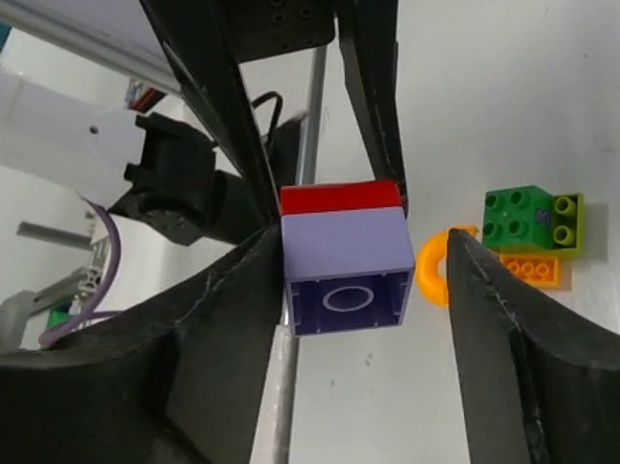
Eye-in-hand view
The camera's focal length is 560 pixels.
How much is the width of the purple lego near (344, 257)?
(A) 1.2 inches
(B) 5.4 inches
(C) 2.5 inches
(A) 1.2 inches
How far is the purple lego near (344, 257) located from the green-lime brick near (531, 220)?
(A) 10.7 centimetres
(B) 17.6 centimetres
(B) 17.6 centimetres
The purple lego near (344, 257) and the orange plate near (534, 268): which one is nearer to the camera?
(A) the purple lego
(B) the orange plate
(A) the purple lego
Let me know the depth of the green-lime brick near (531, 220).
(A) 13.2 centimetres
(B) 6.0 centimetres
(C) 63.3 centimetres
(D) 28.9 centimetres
(D) 28.9 centimetres
